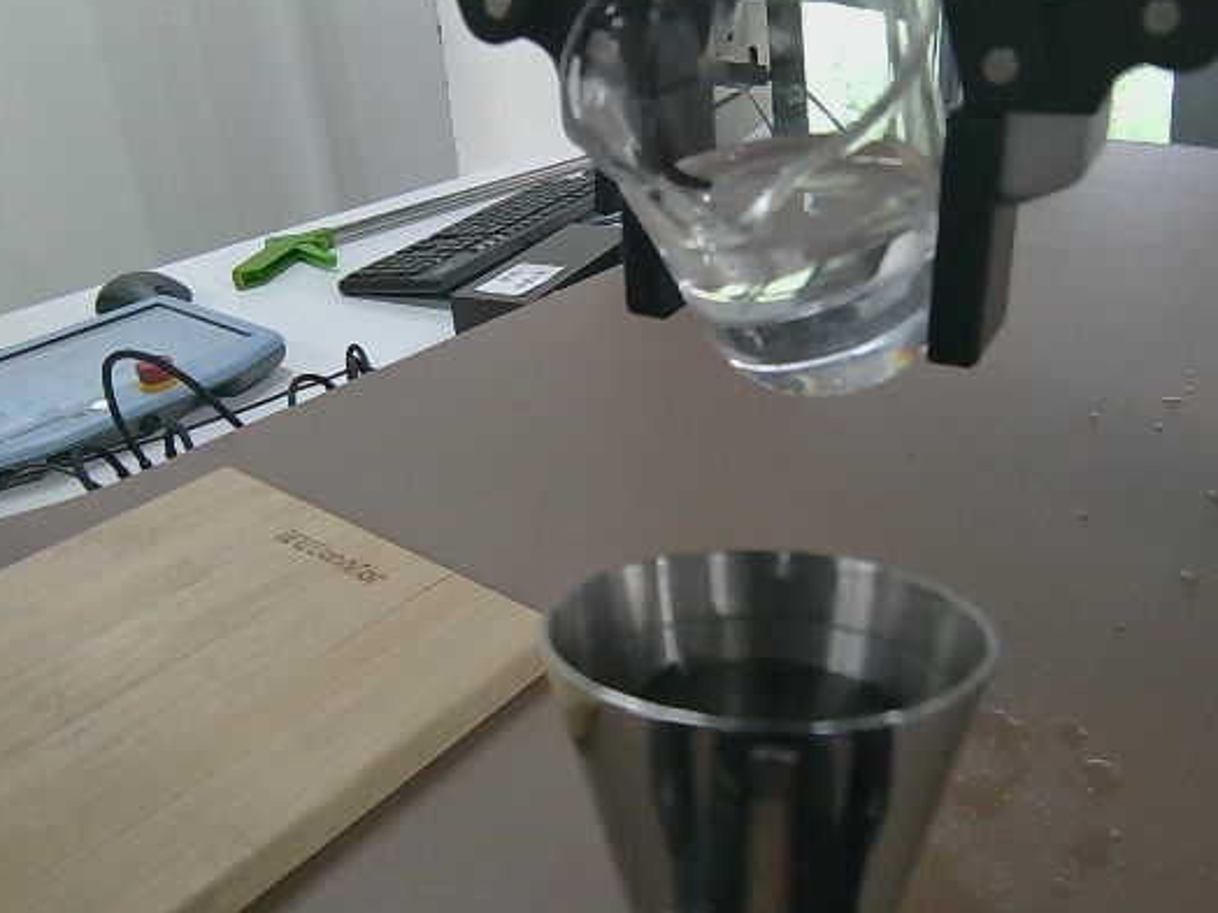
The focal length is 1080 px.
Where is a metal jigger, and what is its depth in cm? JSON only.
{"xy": [693, 653], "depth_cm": 13.3}
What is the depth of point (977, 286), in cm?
15.3
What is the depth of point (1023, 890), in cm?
32.4
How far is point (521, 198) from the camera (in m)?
1.40
